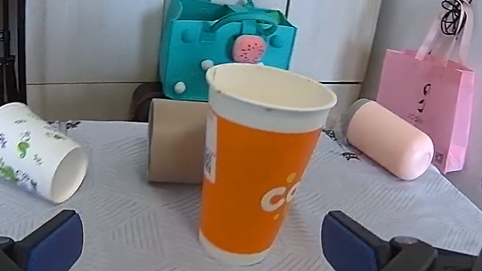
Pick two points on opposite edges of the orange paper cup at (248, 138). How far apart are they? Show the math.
True span ≈ 14.5 cm
Edges: (202, 245), (279, 69)
Apparent span = √((279 − 202)² + (245 − 69)²) = 192 px
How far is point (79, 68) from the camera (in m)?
1.067
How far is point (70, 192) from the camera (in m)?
0.361
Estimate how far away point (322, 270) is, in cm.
31.7
